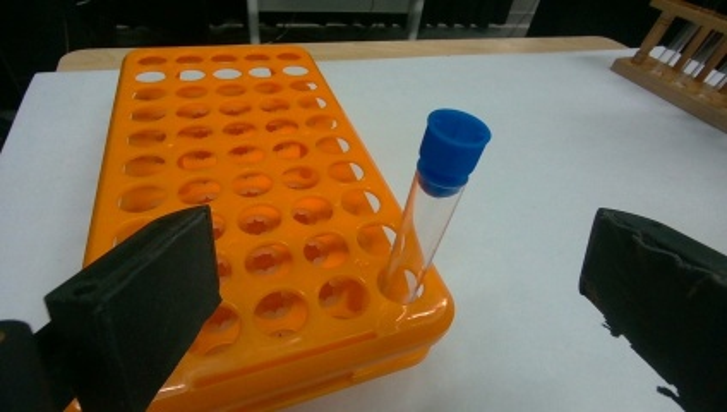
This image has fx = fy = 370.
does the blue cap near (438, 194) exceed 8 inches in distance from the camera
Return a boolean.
False
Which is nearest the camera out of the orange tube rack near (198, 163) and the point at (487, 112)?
Should be the orange tube rack near (198, 163).
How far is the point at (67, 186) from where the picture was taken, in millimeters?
About 221 millimeters from the camera.
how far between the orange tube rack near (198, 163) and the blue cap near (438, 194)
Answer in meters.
Close to 0.130 meters.
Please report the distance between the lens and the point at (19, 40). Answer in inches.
About 40.4 inches from the camera.
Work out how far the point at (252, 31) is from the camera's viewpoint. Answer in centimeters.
Roughly 155.8 centimeters from the viewpoint.
